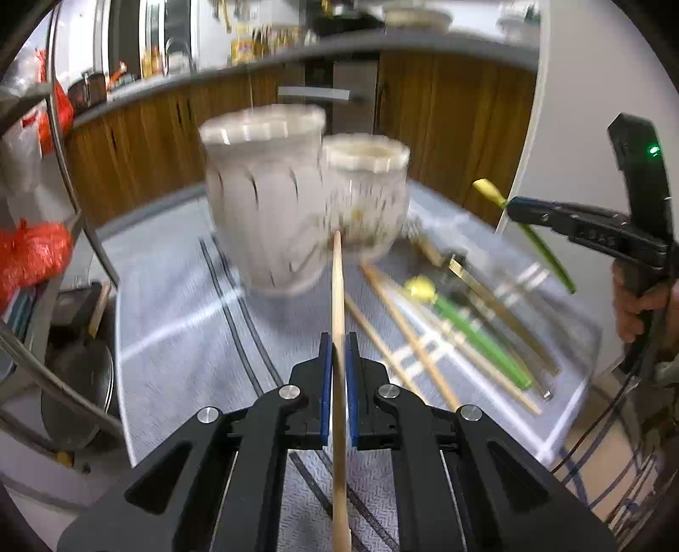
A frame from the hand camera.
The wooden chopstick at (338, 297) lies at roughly 148 millimetres from the camera.
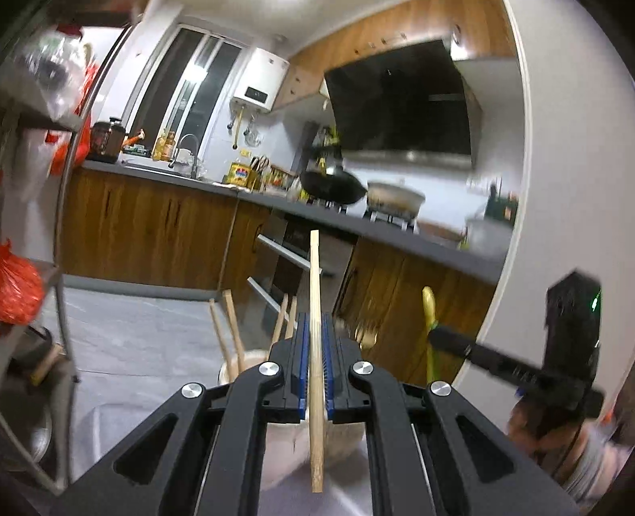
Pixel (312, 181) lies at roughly 1171 millimetres from the camera.
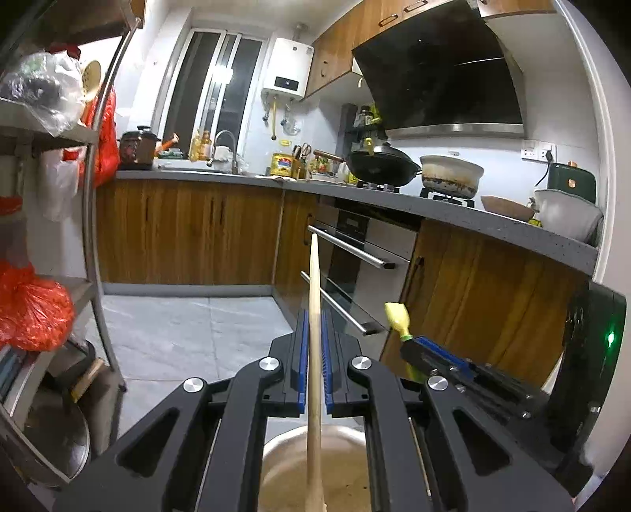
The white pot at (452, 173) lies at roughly 660 millimetres from the camera.
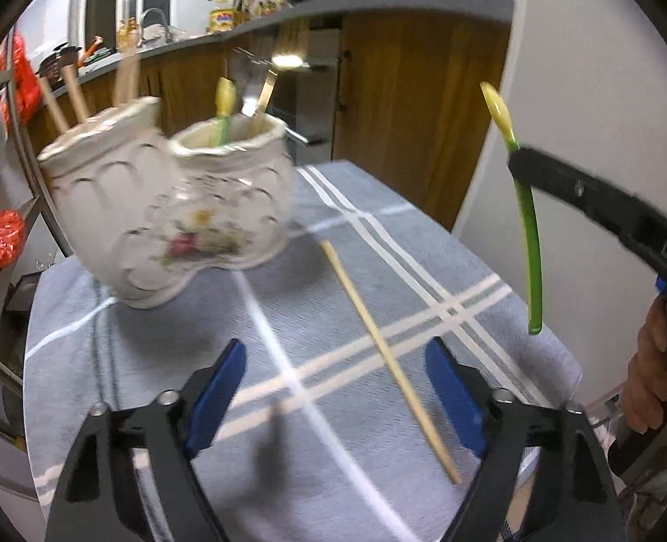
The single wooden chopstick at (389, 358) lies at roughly 157 millimetres from the camera.
